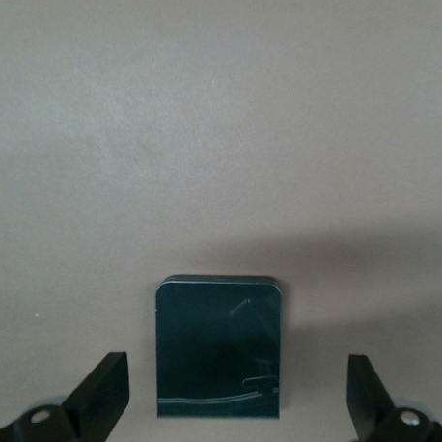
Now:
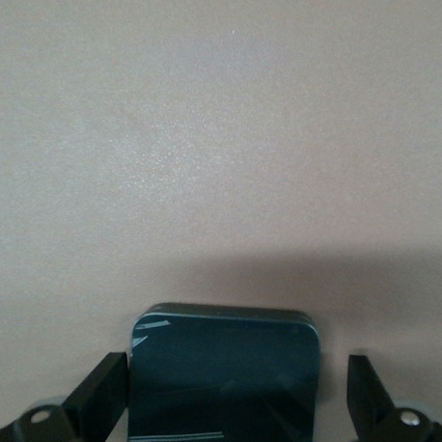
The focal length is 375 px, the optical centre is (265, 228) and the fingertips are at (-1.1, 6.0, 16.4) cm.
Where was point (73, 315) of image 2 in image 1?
[111, 286]
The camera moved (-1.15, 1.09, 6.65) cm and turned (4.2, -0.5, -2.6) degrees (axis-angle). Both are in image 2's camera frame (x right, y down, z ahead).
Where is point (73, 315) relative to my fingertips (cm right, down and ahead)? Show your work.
Match in image 1: (111, 286)
Lens distortion: small
With the camera's turn undone = (111, 286) rotated by (-4.2, 0.5, 2.6) degrees = (110, 307)
Shift in x = 110 - 73 = 37 px
Pixels from centre = 110 - 265 = -155 px
Depth = (focal length * move right - pixels from centre * move ahead) / shift = (375 * (-1.15) - (-155) * 6.65) / 37 = (-431.25 - (-1030.75)) / 37 = 599.5 / 37 = 16.2 cm
Right of the camera = (x - centre x) * depth / focal length = (73 - 265) * 16.2 / 375 = -8.3 cm
Down from the camera = (y - centre y) * depth / focal length = (315 - 228) * 16.2 / 375 = 3.8 cm
From the fingertips = (right, down, depth) - fingertips = (-8.3, 3.8, 16.2) - (-1.1, 6.0, 16.4) = (-7.2, -2.2, -0.2) cm
If I closed now, would that point be between the fingertips? no
